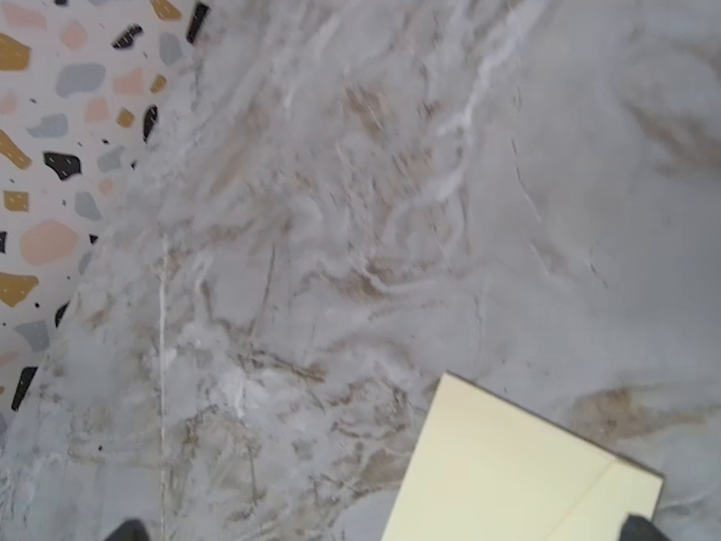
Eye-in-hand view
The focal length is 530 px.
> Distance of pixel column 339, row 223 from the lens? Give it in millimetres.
375 millimetres
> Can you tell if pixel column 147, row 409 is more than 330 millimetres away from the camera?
yes
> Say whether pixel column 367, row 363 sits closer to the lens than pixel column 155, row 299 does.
yes
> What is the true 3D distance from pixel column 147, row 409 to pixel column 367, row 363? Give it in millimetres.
237 millimetres
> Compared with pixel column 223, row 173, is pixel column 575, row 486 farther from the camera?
no
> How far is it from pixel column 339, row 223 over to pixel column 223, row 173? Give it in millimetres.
185 millimetres
